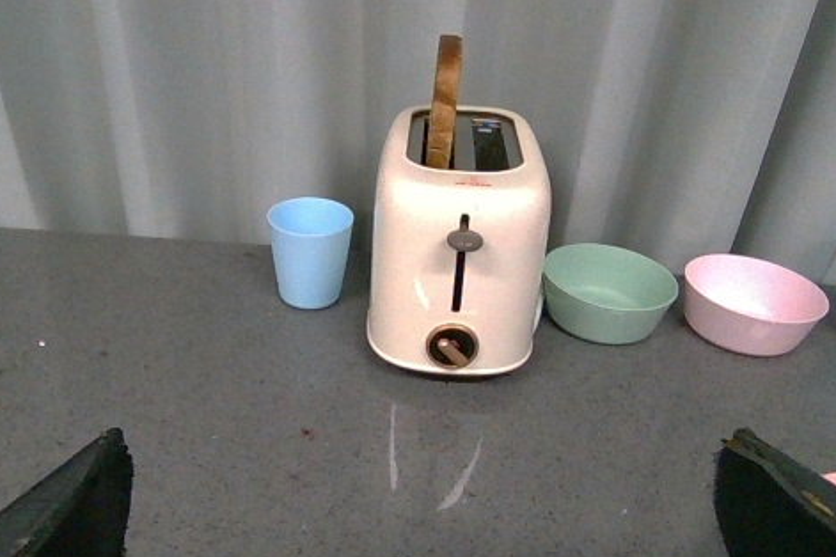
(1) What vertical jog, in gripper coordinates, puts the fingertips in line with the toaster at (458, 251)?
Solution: Down: 134 millimetres.
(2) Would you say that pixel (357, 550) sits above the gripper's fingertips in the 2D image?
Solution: No.
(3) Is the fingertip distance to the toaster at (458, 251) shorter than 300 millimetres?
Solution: No.
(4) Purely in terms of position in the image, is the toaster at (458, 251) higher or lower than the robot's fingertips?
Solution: Higher.
